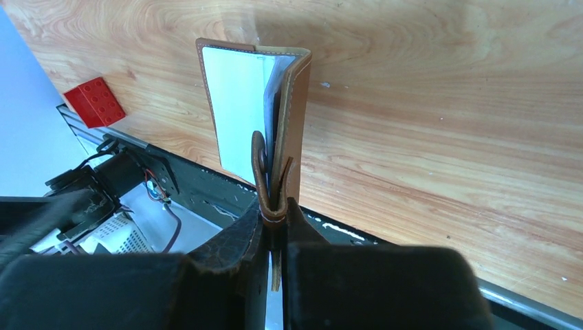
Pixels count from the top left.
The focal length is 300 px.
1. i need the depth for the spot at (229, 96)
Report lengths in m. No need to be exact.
0.19 m
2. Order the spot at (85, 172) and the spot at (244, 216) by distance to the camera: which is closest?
The spot at (244, 216)
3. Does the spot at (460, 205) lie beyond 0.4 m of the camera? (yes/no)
No
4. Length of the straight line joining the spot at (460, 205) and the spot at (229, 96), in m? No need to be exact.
0.17 m
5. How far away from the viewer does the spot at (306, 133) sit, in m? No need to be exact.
0.24 m
